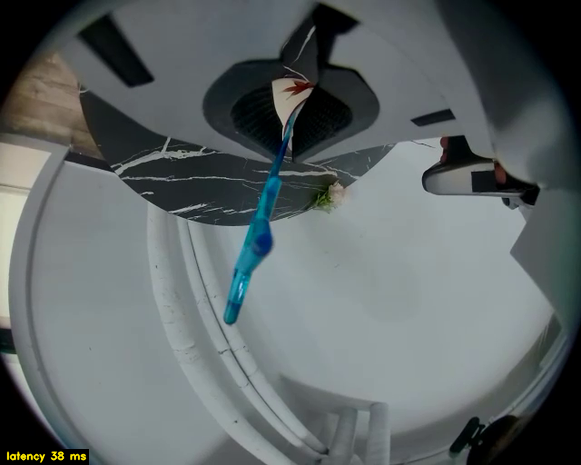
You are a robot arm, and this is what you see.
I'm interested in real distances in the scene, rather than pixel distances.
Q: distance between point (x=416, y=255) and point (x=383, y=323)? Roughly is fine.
Approx. 0.36 metres
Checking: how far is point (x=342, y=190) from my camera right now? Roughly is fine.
Approx. 0.52 metres
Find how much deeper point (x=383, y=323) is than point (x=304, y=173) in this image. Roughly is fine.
Approx. 0.14 metres
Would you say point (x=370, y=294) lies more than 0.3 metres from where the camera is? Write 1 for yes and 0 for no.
1
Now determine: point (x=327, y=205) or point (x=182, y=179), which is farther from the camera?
Point (x=327, y=205)
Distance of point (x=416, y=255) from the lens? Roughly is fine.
Approx. 0.48 metres
